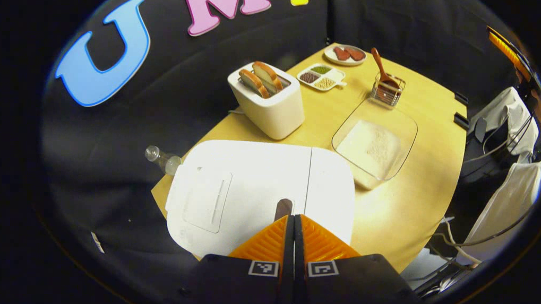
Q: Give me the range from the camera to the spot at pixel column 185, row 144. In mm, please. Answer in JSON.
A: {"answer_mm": 591}
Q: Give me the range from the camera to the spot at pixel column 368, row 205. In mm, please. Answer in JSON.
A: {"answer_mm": 346}
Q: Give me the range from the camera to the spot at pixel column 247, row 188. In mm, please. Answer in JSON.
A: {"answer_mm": 225}
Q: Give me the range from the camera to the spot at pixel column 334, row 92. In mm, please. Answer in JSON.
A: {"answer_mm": 534}
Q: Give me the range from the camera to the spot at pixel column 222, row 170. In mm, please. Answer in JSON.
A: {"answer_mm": 247}
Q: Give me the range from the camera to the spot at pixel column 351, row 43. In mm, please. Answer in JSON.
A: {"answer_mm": 788}
